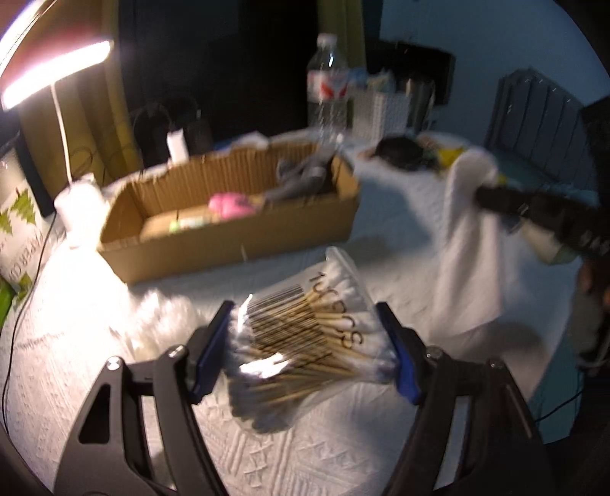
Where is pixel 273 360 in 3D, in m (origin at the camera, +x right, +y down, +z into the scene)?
(-0.011, 0.043, 0.080)

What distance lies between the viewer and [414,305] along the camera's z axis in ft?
0.631

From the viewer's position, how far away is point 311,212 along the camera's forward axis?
0.197 metres

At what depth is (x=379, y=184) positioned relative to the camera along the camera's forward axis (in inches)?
13.06

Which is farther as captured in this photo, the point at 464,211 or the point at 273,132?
the point at 273,132

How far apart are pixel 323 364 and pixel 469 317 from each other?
122 millimetres

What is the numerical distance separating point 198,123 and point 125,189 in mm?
168

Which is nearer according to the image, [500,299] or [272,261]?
[500,299]

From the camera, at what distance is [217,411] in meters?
0.130

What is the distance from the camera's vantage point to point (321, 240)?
234 millimetres

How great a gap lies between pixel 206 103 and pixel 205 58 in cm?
14.5

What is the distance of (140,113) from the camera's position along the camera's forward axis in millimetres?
441

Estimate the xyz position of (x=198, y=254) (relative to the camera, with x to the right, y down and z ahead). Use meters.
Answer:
(-0.095, 0.007, 0.199)

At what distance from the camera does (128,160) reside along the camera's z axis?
1.444 ft

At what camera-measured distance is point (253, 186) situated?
296mm

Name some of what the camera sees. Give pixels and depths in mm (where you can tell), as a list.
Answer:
- open cardboard box [236, 237]: 195 mm
- crumpled clear wrap [164, 313]

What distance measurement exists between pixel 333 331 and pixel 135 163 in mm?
631

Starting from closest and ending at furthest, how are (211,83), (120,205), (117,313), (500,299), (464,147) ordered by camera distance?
(500,299) < (117,313) < (120,205) < (464,147) < (211,83)
